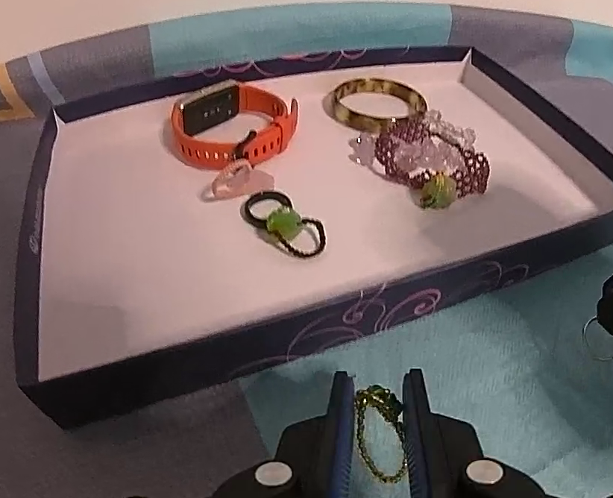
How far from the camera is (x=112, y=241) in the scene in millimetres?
200

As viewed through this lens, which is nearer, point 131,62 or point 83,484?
point 83,484

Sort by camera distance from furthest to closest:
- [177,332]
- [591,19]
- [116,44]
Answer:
1. [591,19]
2. [116,44]
3. [177,332]

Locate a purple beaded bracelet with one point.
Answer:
(436, 155)

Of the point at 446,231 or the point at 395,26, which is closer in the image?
the point at 446,231

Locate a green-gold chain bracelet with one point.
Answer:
(376,435)

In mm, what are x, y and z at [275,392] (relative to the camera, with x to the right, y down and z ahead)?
(-12, 50, 154)

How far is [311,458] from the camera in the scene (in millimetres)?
85

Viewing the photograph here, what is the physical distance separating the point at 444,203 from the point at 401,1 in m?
0.236

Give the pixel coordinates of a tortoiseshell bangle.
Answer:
(378, 102)

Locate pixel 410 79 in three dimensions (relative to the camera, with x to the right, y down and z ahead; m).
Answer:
(0.072, -0.124, 0.310)

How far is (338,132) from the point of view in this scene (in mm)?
264

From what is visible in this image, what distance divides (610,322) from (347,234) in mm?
118

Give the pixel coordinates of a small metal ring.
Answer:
(602, 337)

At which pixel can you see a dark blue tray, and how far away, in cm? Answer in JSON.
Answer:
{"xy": [194, 361], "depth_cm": 13.8}

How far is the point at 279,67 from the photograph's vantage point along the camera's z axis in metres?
0.276

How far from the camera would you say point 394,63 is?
0.300m

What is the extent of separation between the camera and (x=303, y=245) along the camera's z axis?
20.0cm

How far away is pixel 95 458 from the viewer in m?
0.133

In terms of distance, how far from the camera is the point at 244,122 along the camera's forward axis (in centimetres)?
26.9

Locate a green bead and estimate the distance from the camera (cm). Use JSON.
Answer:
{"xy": [285, 226], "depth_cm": 19.5}

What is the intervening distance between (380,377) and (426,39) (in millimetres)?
319

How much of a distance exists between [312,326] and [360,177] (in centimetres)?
11.1
